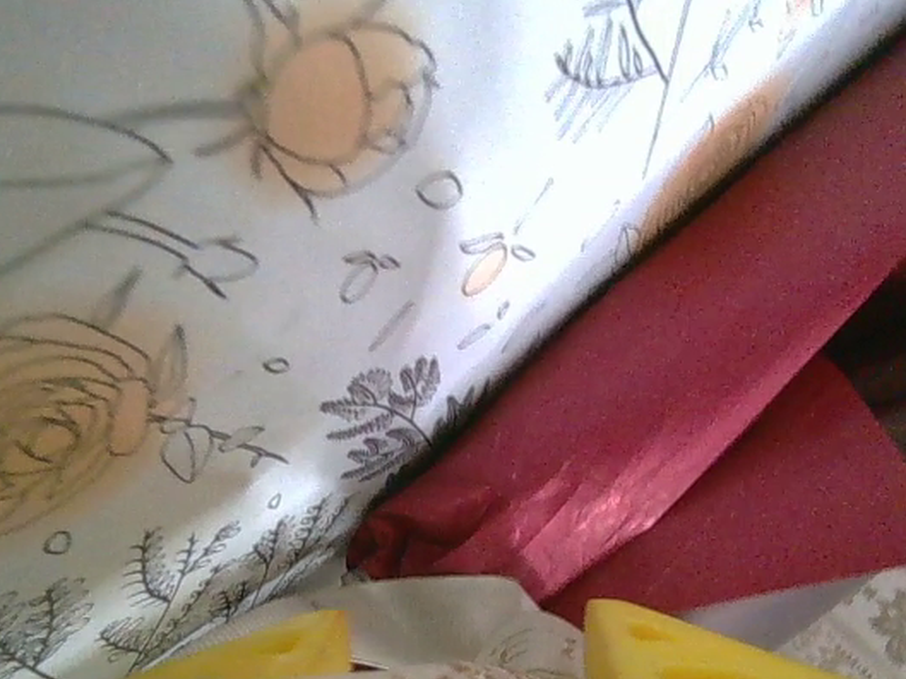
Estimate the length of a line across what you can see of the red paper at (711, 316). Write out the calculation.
Actual span ≈ 4.3 cm
Opposite edges: (654, 255), (781, 390)
Span in the image = √((781 - 654)² + (390 - 255)²) = 185 px
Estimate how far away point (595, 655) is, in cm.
8.3
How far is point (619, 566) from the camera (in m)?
0.14
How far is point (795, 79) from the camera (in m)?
0.15
